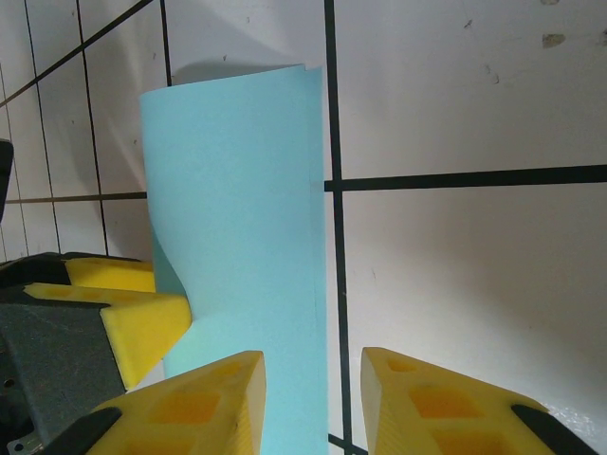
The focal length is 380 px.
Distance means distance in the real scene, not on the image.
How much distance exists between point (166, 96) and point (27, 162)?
275mm

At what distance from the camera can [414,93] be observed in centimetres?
11.0

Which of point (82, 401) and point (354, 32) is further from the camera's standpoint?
point (82, 401)

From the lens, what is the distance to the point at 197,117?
0.160 metres

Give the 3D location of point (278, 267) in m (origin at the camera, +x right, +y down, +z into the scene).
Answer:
(-0.010, 0.015, 0.152)

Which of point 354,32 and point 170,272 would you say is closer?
point 354,32

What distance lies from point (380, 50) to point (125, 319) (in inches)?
5.15

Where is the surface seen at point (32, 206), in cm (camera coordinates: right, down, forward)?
(-26.3, -2.5, 36.1)

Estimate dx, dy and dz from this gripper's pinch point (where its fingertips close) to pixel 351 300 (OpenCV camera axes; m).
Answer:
(0.015, -0.010, 0.041)

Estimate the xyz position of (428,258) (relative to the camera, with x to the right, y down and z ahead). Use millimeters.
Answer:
(38, 8, 114)

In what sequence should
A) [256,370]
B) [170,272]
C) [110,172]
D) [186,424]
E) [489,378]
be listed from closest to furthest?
1. [186,424]
2. [256,370]
3. [489,378]
4. [170,272]
5. [110,172]

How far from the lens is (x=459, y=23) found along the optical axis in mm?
99

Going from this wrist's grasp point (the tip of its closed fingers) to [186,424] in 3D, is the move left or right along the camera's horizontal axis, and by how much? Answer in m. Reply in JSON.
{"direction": "left", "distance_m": 0.021}

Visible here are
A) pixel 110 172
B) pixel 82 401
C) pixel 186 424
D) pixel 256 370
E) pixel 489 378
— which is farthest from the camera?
pixel 110 172

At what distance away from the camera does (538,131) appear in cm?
9.1

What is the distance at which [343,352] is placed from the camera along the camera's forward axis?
139 mm

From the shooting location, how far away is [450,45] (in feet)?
0.333

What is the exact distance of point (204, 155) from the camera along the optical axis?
16.3cm

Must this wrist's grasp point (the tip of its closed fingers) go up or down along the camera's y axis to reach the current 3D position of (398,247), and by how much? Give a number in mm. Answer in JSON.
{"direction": "up", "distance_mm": 29}

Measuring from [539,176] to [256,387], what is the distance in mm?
85

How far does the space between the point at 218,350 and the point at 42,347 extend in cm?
6.9

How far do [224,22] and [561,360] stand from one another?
16.9cm

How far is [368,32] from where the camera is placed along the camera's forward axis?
116mm

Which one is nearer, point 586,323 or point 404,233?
point 586,323

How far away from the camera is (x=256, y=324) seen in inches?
6.42

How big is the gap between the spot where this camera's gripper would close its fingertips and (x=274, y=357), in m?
0.071

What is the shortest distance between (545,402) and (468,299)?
0.032 m
